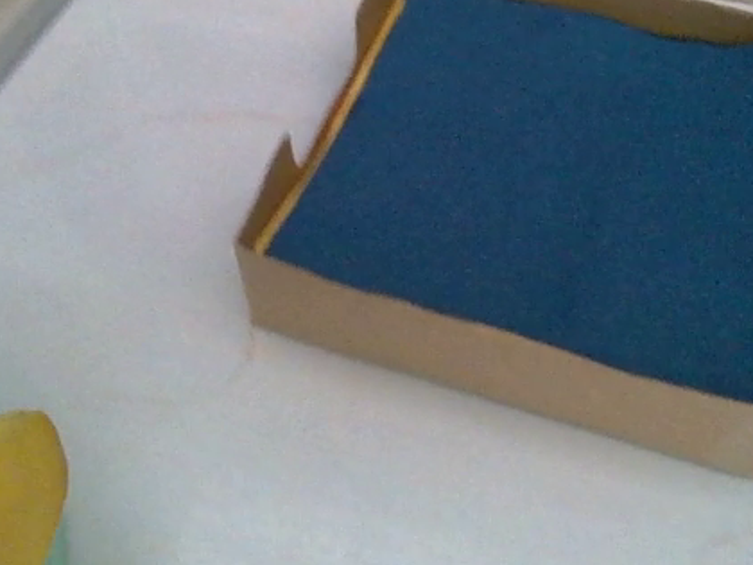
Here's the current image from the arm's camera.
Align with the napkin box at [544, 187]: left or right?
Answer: right
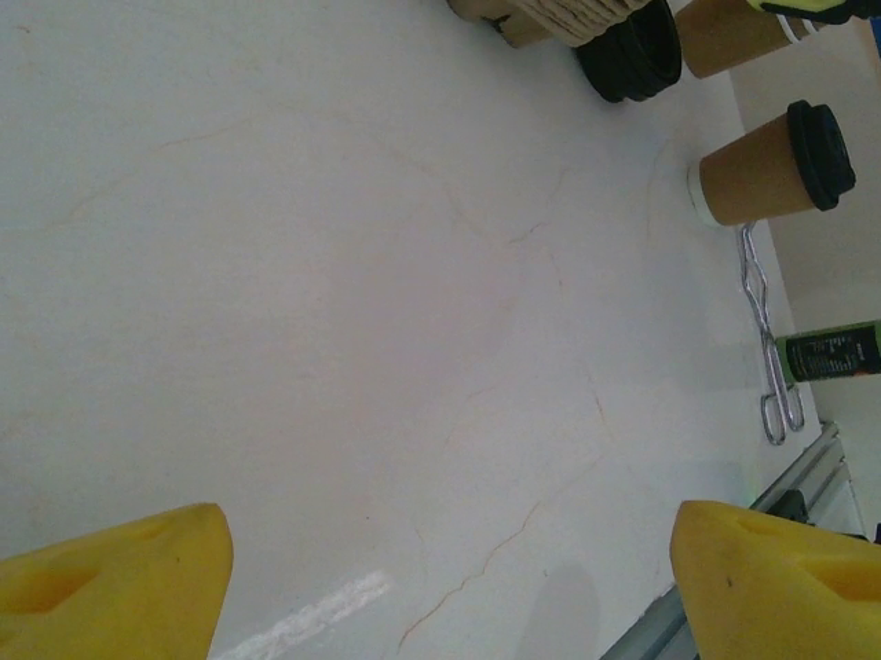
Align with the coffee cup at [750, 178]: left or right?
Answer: right
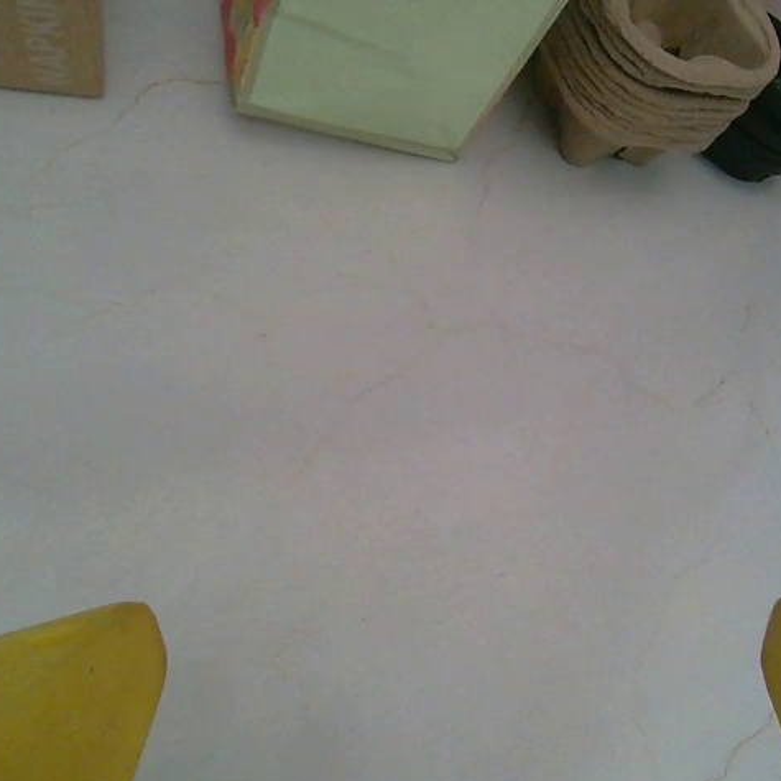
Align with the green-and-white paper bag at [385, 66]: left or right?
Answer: left
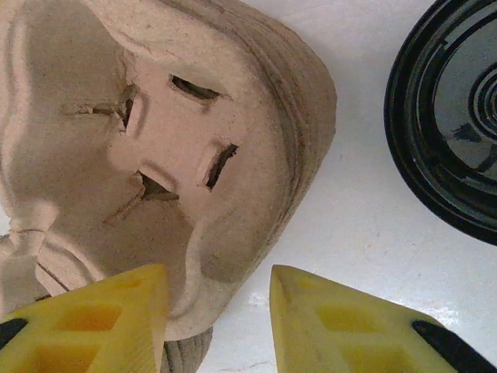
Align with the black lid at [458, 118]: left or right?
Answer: right
